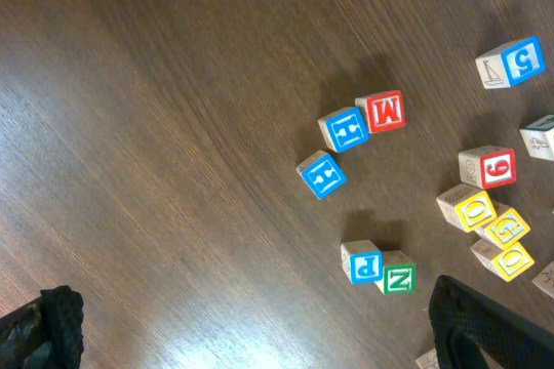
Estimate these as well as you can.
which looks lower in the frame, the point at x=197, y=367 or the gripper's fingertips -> In the frame, the point at x=197, y=367 appears lower than the gripper's fingertips.
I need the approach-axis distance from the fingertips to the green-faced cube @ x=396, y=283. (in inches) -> Roughly 6.7 inches.
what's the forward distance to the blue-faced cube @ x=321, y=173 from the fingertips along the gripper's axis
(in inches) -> Close to 7.6 inches.
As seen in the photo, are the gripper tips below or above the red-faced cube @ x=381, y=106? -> The gripper tips appear below the red-faced cube @ x=381, y=106 in the photo.
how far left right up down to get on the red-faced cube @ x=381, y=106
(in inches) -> Move 4.4 inches to the right and 0.4 inches up.
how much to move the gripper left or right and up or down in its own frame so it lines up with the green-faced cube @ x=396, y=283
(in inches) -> The sideways and vertical offset from the gripper's axis to the green-faced cube @ x=396, y=283 is 5.6 inches to the right and 5.9 inches down.
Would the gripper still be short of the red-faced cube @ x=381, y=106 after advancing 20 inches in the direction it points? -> No
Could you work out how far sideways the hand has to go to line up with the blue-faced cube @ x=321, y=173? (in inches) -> 2.6 inches to the right or so.
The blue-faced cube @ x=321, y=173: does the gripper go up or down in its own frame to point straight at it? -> In gripper coordinates, pointing straight at the blue-faced cube @ x=321, y=173 requires the gripper to move down.
